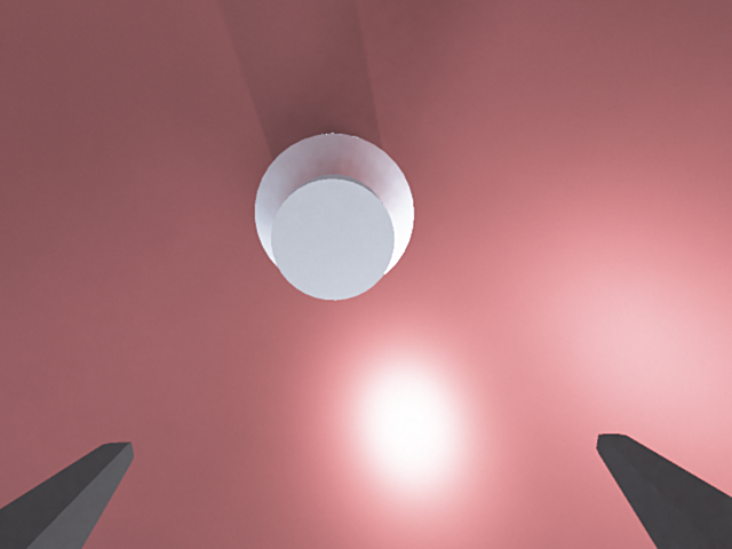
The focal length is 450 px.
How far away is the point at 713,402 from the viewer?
0.889 feet

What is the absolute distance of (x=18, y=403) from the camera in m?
0.247

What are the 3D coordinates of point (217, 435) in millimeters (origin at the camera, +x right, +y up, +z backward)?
(-84, -92, -259)

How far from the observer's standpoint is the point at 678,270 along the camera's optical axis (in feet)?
0.803

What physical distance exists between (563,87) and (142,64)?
0.192 meters

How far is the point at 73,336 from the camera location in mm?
237

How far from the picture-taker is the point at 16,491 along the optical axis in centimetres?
26.3

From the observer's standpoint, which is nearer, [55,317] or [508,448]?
[55,317]

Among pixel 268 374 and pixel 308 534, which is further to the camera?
pixel 308 534

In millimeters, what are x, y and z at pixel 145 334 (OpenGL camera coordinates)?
(-116, -32, -239)

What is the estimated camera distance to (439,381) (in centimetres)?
25.7

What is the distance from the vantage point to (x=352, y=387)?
255mm

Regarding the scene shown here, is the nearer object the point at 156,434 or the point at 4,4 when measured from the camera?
the point at 4,4

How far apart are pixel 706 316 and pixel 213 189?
0.273 m

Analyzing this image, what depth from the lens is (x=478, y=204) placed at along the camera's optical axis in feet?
0.749

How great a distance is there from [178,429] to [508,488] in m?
0.200

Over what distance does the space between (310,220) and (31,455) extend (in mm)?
257

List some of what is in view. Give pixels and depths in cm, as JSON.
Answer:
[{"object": "bottle", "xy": [334, 215], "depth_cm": 10.8}]
